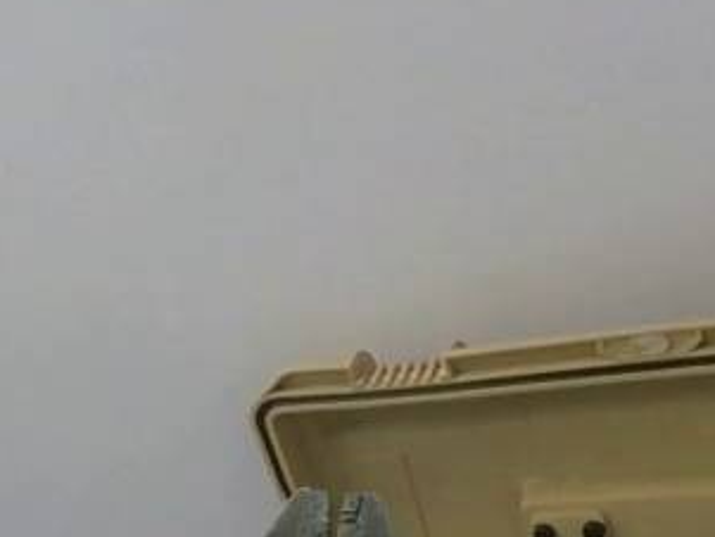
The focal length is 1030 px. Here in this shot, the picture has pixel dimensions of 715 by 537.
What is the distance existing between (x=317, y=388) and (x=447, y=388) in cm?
7.3

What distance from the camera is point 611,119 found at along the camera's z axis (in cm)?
51.1

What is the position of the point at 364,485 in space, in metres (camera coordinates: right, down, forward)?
(0.004, 0.133, 0.620)

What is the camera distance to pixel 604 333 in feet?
1.674

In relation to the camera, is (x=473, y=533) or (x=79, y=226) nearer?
(x=79, y=226)

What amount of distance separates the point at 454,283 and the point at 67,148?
0.217m

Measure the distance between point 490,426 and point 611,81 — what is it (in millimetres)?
198

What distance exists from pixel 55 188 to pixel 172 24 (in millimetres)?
113

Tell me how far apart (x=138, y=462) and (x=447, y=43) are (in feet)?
1.035

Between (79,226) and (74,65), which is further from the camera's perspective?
(79,226)

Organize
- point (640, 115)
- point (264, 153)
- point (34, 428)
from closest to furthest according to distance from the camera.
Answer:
point (640, 115)
point (264, 153)
point (34, 428)

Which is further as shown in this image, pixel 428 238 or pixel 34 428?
pixel 34 428

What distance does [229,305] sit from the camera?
0.582m

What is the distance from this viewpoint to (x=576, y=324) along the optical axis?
1.831ft

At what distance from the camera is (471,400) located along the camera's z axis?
1.868 ft

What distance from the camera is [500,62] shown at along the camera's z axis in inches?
19.99

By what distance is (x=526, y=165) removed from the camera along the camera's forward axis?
52.7 centimetres

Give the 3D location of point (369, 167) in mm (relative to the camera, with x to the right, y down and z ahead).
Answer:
(6, -50, 538)

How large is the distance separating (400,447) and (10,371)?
0.237 m

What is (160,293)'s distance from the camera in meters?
0.583

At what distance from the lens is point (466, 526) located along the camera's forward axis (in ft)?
2.024

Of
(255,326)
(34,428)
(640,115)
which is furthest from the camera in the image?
(34,428)

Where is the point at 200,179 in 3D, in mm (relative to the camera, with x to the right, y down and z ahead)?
(-83, -46, 553)
